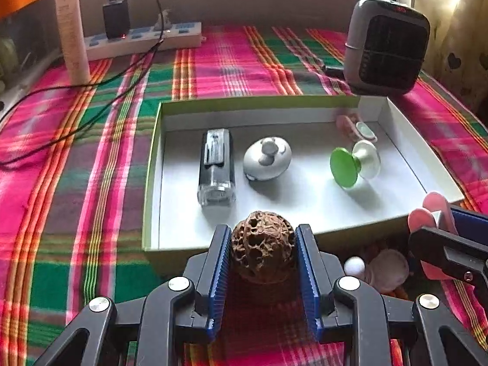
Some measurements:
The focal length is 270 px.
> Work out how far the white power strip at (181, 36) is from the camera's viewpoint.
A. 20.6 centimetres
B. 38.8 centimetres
B.
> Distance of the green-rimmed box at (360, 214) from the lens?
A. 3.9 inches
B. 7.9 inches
B.
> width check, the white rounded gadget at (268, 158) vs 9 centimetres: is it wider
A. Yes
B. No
B.
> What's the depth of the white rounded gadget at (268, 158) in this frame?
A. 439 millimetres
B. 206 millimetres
B.
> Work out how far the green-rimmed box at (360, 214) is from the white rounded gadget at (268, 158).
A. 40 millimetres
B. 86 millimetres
B.
